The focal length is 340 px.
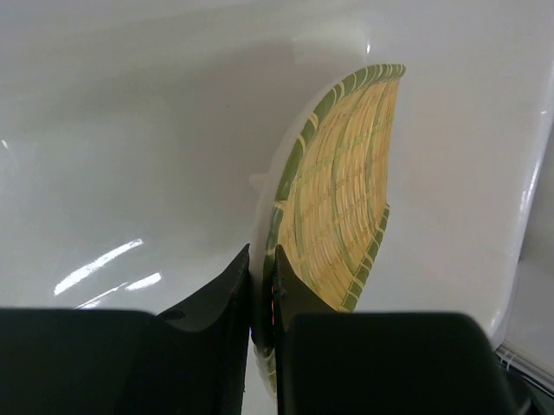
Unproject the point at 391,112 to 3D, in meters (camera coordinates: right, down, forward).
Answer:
(0.086, -0.073, 0.253)

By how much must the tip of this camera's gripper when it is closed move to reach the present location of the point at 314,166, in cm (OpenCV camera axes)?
(2.7, -4.1, 3.7)

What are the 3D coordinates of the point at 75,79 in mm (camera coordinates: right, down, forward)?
(-100, -65, 167)

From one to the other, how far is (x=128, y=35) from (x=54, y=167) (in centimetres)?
7.8

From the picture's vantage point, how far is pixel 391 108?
0.250m

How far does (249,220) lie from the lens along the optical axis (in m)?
0.263

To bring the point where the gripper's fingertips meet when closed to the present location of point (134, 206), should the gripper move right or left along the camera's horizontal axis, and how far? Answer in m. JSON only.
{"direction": "left", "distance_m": 0.081}

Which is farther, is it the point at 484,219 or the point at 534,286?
the point at 534,286

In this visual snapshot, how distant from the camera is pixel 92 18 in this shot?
16.1cm

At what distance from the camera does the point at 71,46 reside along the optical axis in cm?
16.1

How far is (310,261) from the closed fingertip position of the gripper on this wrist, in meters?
0.069

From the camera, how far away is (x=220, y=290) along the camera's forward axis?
3.64 inches

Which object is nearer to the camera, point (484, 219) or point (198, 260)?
point (198, 260)

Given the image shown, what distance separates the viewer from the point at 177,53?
0.187 meters

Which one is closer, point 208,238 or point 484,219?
point 208,238

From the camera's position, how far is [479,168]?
10.33 inches

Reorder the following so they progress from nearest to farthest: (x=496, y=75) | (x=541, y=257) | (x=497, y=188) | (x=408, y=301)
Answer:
(x=496, y=75), (x=497, y=188), (x=408, y=301), (x=541, y=257)

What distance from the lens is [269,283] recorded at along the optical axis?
0.105 metres

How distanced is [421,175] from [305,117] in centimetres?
21.1

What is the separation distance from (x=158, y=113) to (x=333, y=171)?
109 mm

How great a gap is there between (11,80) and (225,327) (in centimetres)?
16.6

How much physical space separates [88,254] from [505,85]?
11.35 inches

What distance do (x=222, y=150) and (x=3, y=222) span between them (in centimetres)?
12.7

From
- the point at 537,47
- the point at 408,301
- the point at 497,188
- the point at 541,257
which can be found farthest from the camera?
the point at 541,257

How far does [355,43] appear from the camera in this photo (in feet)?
0.835

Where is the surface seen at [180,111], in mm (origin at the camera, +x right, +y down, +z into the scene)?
(-58, -59, 203)

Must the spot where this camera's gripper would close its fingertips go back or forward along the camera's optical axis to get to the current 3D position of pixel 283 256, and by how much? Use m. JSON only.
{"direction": "back", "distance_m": 0.024}
